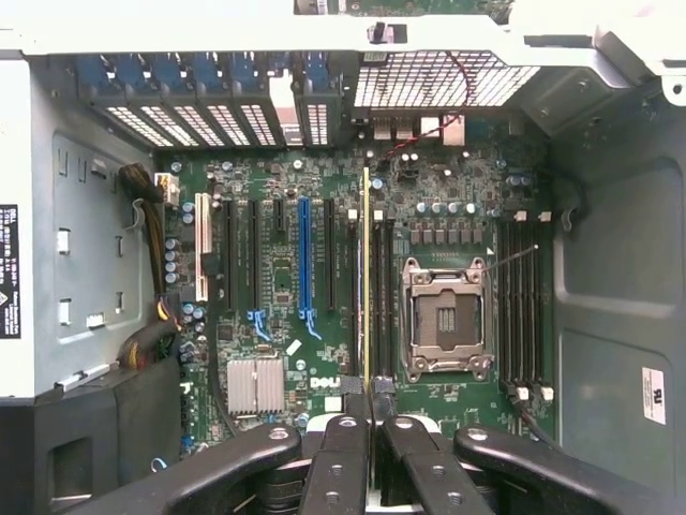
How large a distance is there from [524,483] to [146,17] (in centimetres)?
23.6

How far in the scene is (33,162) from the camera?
0.204 metres

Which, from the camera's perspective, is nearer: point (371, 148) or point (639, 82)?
point (639, 82)

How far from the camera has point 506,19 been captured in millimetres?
327

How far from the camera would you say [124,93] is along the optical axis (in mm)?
241

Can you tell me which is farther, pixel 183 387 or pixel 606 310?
pixel 183 387

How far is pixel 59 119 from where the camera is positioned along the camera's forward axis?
22.4cm

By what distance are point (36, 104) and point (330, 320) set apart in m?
0.237

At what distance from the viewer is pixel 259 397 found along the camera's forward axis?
337mm

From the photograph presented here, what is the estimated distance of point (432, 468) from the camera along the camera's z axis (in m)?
0.085

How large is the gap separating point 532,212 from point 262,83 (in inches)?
9.02

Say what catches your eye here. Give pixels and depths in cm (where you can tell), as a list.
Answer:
- ram (367, 279)
- empty CPU socket (442, 318): 34.8 cm
- motherboard (280, 279): 34.8 cm

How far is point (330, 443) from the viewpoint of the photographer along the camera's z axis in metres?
0.098

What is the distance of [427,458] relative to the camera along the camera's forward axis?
90 mm

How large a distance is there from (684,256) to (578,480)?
20.2 cm

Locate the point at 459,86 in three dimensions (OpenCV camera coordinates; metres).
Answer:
(0.078, -0.118, 0.280)

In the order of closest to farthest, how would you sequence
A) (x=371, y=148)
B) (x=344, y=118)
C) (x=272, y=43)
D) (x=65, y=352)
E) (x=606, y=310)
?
(x=272, y=43), (x=65, y=352), (x=606, y=310), (x=344, y=118), (x=371, y=148)

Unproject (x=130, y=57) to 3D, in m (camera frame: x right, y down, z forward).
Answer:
(-0.114, -0.110, 0.224)
